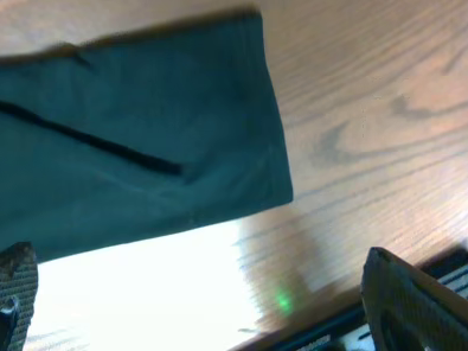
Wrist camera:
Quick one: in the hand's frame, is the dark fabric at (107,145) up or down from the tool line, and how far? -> Down 5.3 cm.
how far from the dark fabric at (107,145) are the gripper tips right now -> About 20.3 cm.
